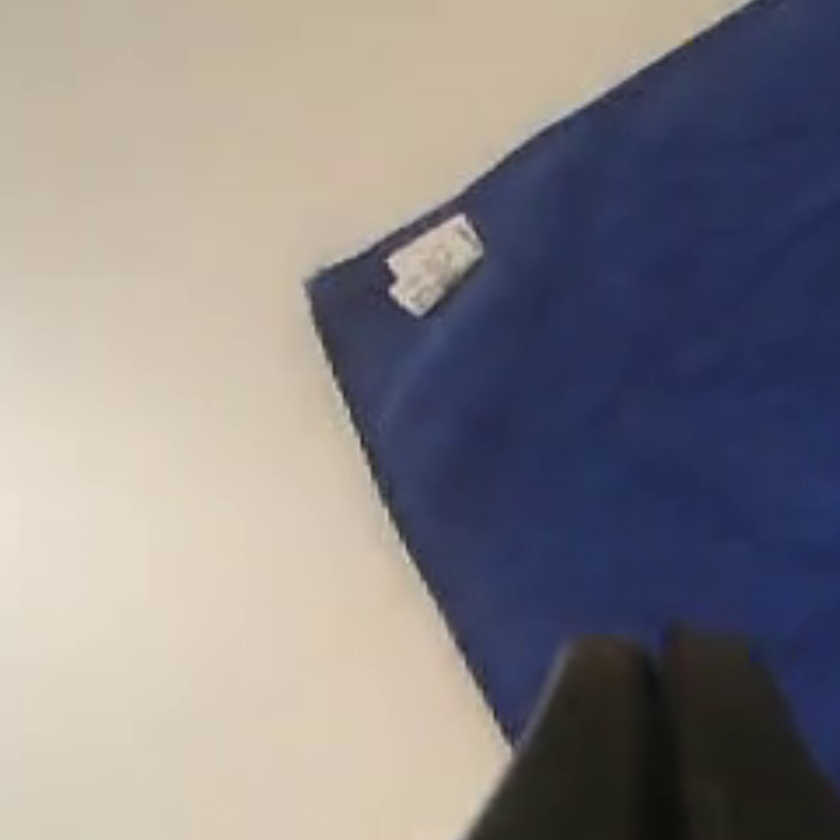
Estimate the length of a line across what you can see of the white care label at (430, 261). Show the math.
Actual span ~ 3.3 cm
Edges: (393, 299), (470, 222)
Span in pixels = sqrt((470 - 393)**2 + (299 - 222)**2) = 109 px
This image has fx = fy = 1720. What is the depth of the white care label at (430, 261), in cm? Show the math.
Depth = focal length * actual span / span in pixels = 1720 * 3.3 / 109 = 52.1 cm
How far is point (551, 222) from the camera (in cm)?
50.6
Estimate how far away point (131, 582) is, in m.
0.524
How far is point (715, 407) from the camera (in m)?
0.478
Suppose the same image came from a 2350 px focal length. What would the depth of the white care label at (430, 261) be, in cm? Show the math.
Depth = focal length * actual span / span in pixels = 2350 * 3.3 / 109 = 71.1 cm
